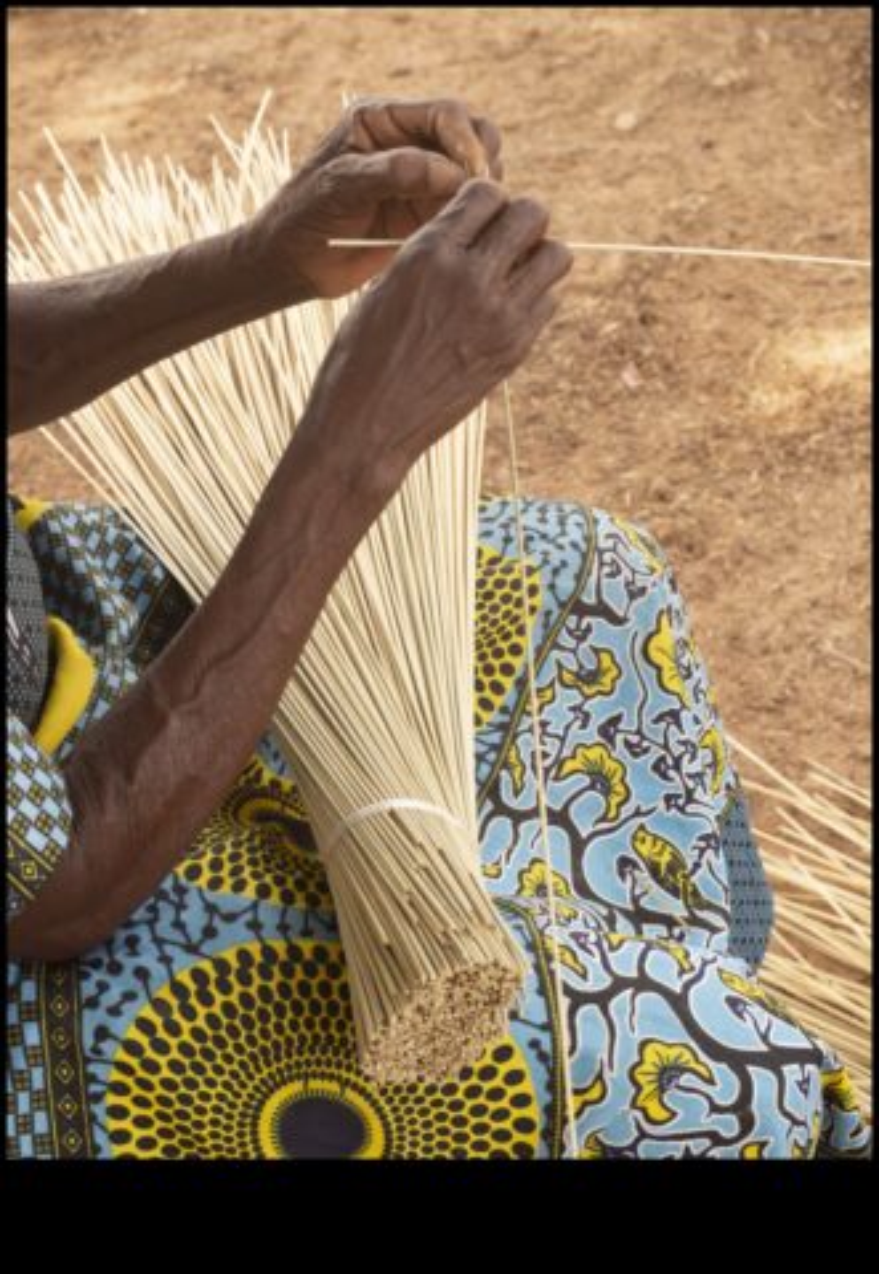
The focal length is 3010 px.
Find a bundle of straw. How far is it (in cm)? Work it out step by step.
Pixel: (362, 635)
Opposite edges: (107, 149), (481, 1049)
Span in pixels = sqrt((481 - 107)**2 + (1049 - 149)**2) = 975 px
True span ~ 51.0 cm
Distance = focal length * true span / span in pixels = 3010 * 51.0 / 975 = 157.4 cm
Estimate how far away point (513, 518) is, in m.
1.707
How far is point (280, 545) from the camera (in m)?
1.382
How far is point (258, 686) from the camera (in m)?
1.391
